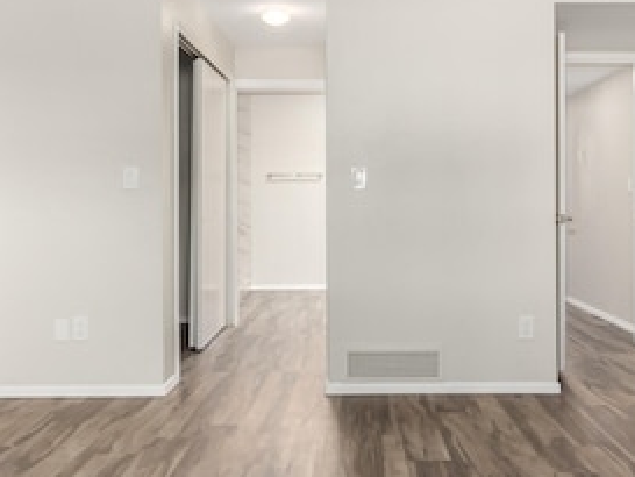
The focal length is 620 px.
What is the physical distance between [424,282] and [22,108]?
7.87 ft

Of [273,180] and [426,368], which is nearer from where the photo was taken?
[426,368]

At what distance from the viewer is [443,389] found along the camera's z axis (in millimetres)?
3401

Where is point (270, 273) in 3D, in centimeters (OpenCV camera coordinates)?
(-50, 38, 733)

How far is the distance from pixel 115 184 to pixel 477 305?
2099 mm

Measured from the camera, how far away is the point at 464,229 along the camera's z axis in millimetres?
3357

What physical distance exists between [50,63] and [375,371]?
2.45 m

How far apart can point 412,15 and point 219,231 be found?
95.4 inches

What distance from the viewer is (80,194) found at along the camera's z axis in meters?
3.48

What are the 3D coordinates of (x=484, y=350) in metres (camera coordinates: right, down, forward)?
(0.94, 0.61, 3.39)

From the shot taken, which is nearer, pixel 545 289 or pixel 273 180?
pixel 545 289

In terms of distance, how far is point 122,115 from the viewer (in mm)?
3439

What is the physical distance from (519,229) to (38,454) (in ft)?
8.33

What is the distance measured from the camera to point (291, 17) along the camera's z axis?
4464mm

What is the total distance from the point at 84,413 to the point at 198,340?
1.35 m

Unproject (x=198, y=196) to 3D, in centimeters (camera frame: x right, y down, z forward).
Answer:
(-82, -31, 449)

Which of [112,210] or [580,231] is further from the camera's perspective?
[580,231]

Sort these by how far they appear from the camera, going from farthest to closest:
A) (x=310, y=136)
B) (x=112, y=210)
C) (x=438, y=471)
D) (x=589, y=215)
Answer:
(x=310, y=136) > (x=589, y=215) > (x=112, y=210) > (x=438, y=471)

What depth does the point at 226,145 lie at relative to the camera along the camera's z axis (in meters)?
5.14

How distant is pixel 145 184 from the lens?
3.45 m

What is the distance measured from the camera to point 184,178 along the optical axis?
5361 mm

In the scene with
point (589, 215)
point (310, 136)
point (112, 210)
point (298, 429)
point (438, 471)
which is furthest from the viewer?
point (310, 136)

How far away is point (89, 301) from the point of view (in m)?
3.51
